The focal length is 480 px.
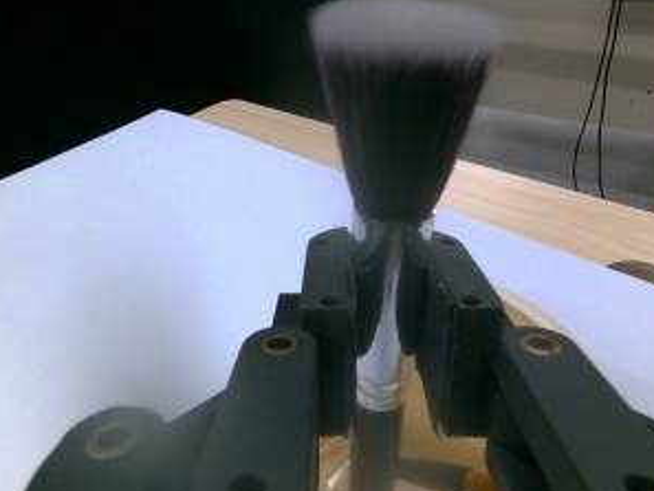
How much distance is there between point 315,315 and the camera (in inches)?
2.95

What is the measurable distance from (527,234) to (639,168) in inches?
46.85

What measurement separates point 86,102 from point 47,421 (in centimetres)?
70.1

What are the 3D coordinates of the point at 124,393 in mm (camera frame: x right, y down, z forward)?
(-109, 79, 260)

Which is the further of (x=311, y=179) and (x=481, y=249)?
(x=311, y=179)

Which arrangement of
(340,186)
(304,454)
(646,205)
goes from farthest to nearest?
(646,205)
(340,186)
(304,454)

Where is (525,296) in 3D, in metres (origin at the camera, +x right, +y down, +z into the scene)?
(0.115, 0.029, 0.275)

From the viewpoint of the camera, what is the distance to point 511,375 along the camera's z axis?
0.065 m

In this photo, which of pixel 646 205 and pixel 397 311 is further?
pixel 646 205

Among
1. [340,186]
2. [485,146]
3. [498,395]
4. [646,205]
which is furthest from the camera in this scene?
[485,146]

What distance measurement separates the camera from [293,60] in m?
1.168

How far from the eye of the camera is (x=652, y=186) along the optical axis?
1.282m

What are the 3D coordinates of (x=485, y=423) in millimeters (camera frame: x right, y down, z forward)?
(25, 28, 76)

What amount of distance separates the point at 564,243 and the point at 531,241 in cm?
3.8

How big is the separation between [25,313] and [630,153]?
142.9 centimetres

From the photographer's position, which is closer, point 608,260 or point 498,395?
point 498,395

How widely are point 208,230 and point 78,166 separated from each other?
225mm

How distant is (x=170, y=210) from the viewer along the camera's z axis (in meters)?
0.404

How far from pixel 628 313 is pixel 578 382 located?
23.5 cm

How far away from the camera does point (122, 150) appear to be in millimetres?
518

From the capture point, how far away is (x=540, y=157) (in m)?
1.451

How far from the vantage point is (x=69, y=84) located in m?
0.782

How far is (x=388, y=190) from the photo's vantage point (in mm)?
78
